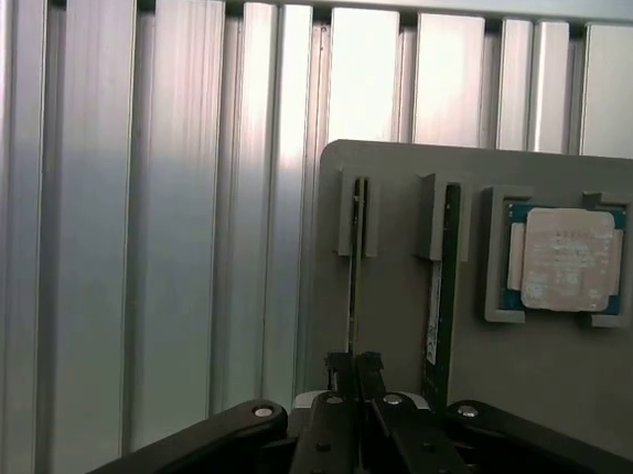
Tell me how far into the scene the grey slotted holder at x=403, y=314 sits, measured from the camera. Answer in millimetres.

192

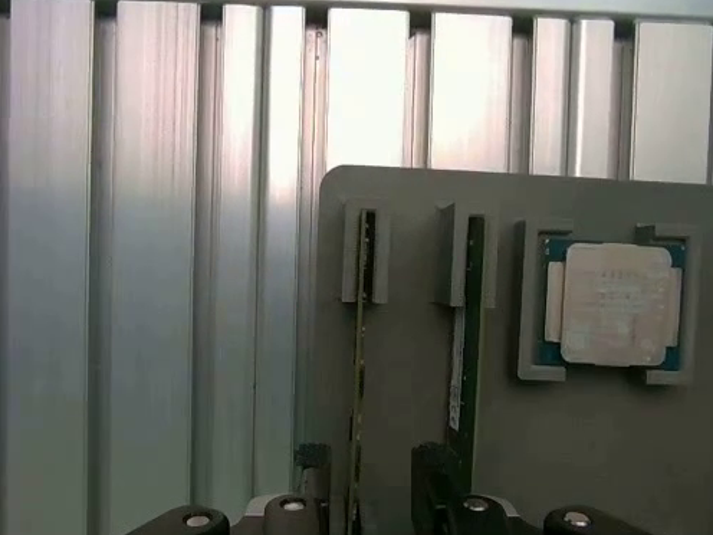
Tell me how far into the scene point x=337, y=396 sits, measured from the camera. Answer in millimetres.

208

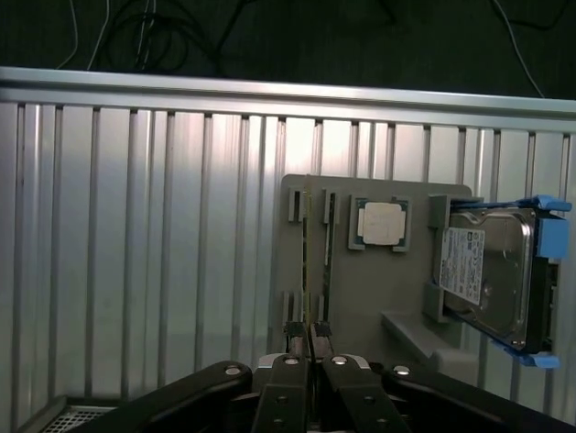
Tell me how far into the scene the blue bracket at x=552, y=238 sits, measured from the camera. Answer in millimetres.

239

